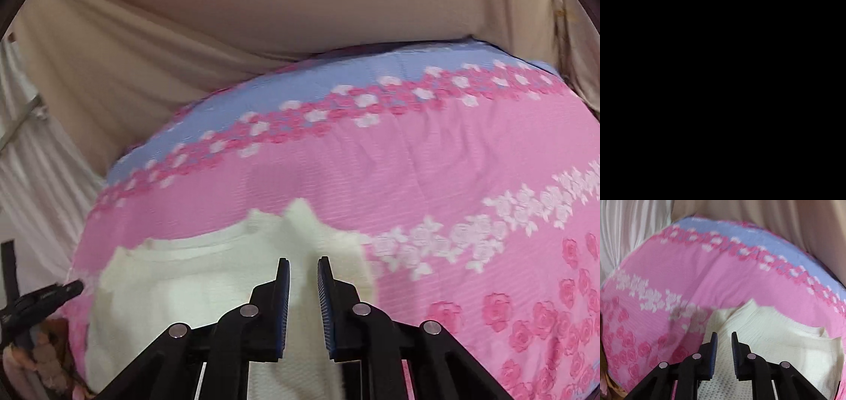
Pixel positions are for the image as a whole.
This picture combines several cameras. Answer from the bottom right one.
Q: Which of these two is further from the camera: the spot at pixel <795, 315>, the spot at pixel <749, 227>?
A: Between the spot at pixel <795, 315> and the spot at pixel <749, 227>, the greater distance from the camera belongs to the spot at pixel <749, 227>.
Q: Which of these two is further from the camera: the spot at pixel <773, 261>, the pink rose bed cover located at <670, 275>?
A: Between the spot at pixel <773, 261> and the pink rose bed cover located at <670, 275>, the greater distance from the camera belongs to the spot at pixel <773, 261>.
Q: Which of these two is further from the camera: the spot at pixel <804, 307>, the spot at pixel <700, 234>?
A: Between the spot at pixel <804, 307> and the spot at pixel <700, 234>, the greater distance from the camera belongs to the spot at pixel <700, 234>.
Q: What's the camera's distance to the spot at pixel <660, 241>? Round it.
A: The spot at pixel <660, 241> sits 35 centimeters from the camera.
